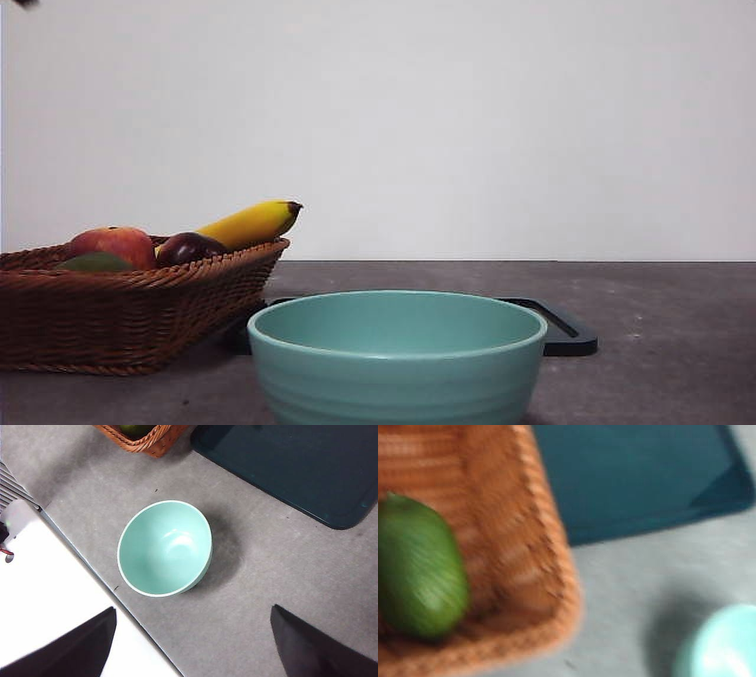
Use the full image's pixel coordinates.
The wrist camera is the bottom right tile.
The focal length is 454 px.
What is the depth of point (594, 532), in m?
0.366
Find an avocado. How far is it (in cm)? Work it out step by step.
Pixel: (414, 565)
Edge pixels: (389, 494), (438, 639)
Apparent size = √((438 − 389)² + (639 − 494)²) = 153 px
Real size ≈ 8.9 cm
Distance = focal length × real size ÷ apparent size = 454 × 8.9 ÷ 153 = 26.4 cm
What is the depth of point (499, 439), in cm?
30.3
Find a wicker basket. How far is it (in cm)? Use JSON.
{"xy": [526, 547], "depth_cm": 29.2}
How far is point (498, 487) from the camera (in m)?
0.307
